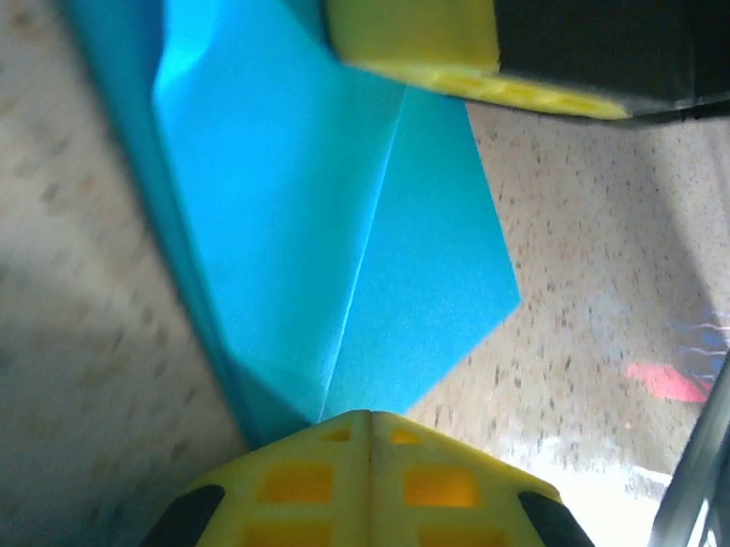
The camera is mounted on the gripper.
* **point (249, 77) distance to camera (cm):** 9
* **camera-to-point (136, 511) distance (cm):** 7
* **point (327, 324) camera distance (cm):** 10
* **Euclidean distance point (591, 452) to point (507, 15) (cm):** 16
